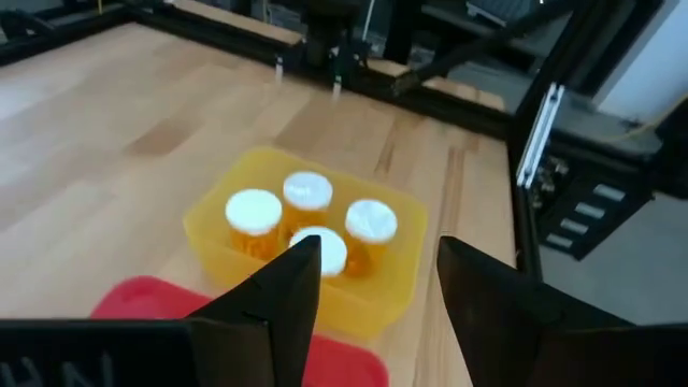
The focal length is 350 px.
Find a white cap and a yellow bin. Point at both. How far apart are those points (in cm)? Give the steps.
White cap: pixel (254, 204), depth ≈ 29.3 cm
Yellow bin: pixel (363, 302), depth ≈ 25.0 cm
Gap across the image ≈ 11.4 cm
Depth gap = 29.3 - 25.0 = 4.3 cm
Distance = sqrt(gap across the image^2 + depth gap^2) = sqrt(11.4^2 + 4.3^2) = 12.2 cm
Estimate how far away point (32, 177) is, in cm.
35.3
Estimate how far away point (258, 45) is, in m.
0.641
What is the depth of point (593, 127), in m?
2.511
